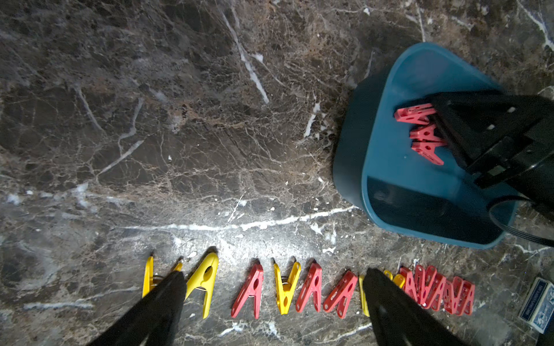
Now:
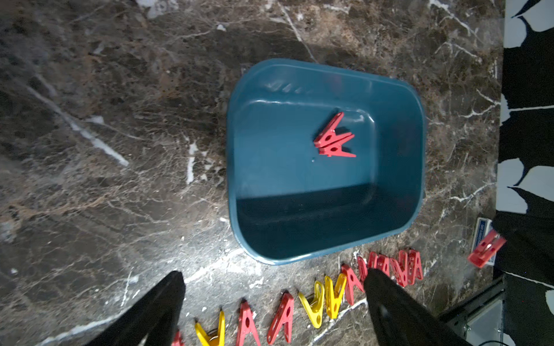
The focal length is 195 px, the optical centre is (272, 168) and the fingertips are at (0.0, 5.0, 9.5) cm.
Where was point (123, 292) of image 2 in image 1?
[233, 210]
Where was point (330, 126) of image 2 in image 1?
[432, 127]
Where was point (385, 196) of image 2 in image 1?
[460, 213]
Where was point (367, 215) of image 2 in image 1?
[439, 223]
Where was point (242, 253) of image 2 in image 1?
[326, 217]
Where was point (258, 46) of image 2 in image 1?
[390, 36]
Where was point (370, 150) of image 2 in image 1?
[455, 166]
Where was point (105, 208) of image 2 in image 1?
[242, 132]
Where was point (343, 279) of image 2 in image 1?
[400, 280]
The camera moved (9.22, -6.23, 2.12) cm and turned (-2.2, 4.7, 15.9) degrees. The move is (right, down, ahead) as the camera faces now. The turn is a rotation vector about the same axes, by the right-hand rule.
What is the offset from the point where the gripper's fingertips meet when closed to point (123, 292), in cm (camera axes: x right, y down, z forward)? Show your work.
In image 1: (233, 210)
Lens distortion: small
With the camera's turn undone = (233, 210) rotated by (2.2, -4.7, -15.9) degrees = (229, 214)
Shift in x = 229 - 123 = 106 px
Pixels from centre = 229 - 272 = -43 px
Depth = (focal length * move right - pixels from centre * move ahead) / shift = (195 * 9.22 - (-43) * 2.12) / 106 = (1797.9 - (-91.16)) / 106 = 1889.06 / 106 = 17.8 cm
Right of the camera ≈ -13.6 cm
Down from the camera ≈ 10.7 cm
Offset = (right, down, depth) - fingertips = (-13.6, 10.7, 17.8) - (0.0, 5.0, 9.5) = (-13.6, 5.7, 8.3) cm
Would closing now pinch that exact spot? no
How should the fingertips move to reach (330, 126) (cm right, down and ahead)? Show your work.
In image 1: (432, 127)
Lens distortion: small
With the camera's turn undone = (432, 127) rotated by (2.2, -4.7, -15.9) degrees = (392, 83)
Shift in x = 392 - 330 = 62 px
Pixels from centre = 392 - 272 = 120 px
Depth = (focal length * move right - pixels from centre * move ahead) / shift = (195 * 9.22 - 120 * 2.12) / 62 = (1797.9 - 254.4) / 62 = 1543.5 / 62 = 24.9 cm
Right of the camera ≈ 7.5 cm
Down from the camera ≈ -5.0 cm
Offset = (right, down, depth) - fingertips = (7.5, -5.0, 24.9) - (0.0, 5.0, 9.5) = (7.5, -10.0, 15.4) cm
Would closing now pinch that exact spot? no
